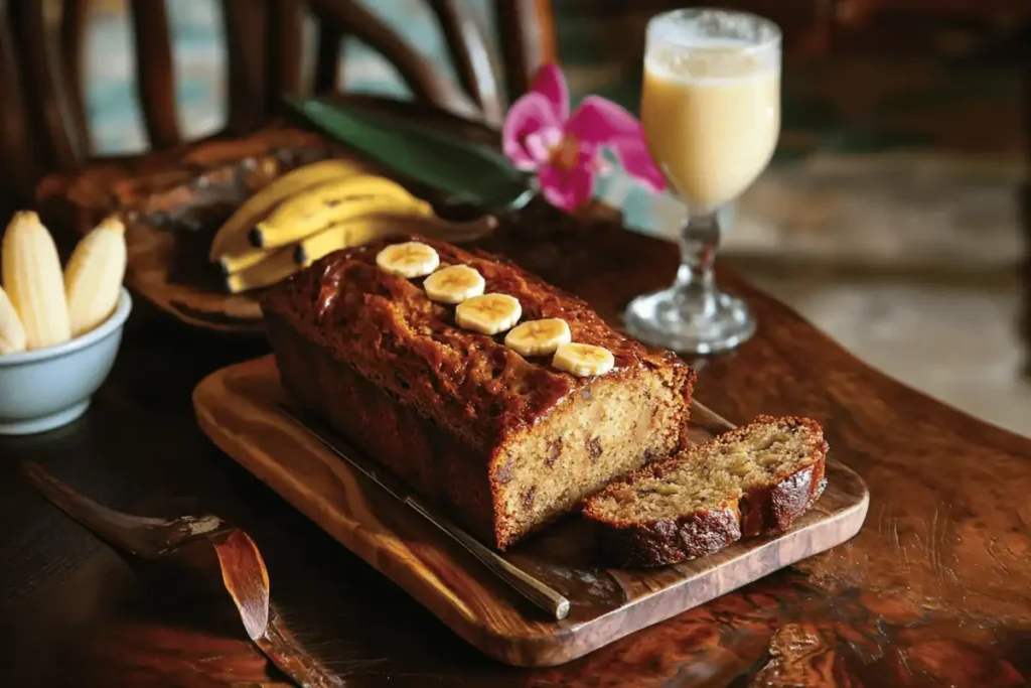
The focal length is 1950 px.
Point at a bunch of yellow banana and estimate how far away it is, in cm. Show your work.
Location: (319, 221)
Opposite edges: (212, 244), (490, 219)
Size in pixels = √((490 - 212)² + (244 - 219)²) = 279 px
Real size ≈ 15.7 cm
Distance = focal length × real size / size in pixels = 1950 × 15.7 / 279 = 109.7 cm
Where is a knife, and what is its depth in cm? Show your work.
Location: (440, 521)
Opposite edges: (277, 403), (566, 613)
Size in pixels = √((566 - 277)² + (613 - 403)²) = 357 px
Real size ≈ 15.3 cm
Distance = focal length × real size / size in pixels = 1950 × 15.3 / 357 = 83.6 cm
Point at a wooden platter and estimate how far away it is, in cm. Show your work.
Location: (540, 556)
Opposite edges: (199, 422), (844, 541)
Size in pixels = √((844 - 199)² + (541 - 422)²) = 656 px
Real size ≈ 28.2 cm
Distance = focal length × real size / size in pixels = 1950 × 28.2 / 656 = 83.8 cm
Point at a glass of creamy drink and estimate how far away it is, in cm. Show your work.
Location: (705, 160)
Opposite edges: (690, 352), (721, 11)
Size in pixels = √((721 - 690)² + (352 - 11)²) = 342 px
Real size ≈ 18.4 cm
Distance = focal length × real size / size in pixels = 1950 × 18.4 / 342 = 104.9 cm
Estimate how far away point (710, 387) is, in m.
0.992
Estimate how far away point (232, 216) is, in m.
1.129
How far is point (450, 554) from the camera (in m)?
0.838
